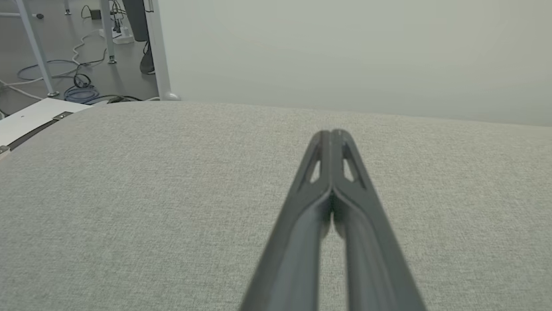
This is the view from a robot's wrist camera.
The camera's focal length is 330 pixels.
How far is the point at (429, 179) from where the picture was taken? Use cm. A rough figure will do. Format: JSON
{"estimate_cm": 33}
what's the real distance the point at (43, 92) to the point at (397, 16)
Use cm. A rough figure will do. Format: JSON
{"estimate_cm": 134}
Tell me the depth offset from the point at (468, 270) to the point at (68, 147). Use cm. A rough figure will do. Format: JSON
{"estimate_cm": 15}
What distance separates the point at (43, 92) from the camera? Use cm. A rough figure will do. Format: JSON
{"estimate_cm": 131}
Quick one: depth of the point at (179, 69)? Use cm. A rough figure will do. Format: JSON
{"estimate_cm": 72}
Taking depth into account, what's the distance between the point at (468, 270) and the point at (429, 179)? Use cm. A rough figure will do. Format: JSON
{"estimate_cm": 11}
In this picture, how far from the camera is the point at (397, 16)? Use cm. A rough figure will do. Format: JSON
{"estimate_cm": 57}
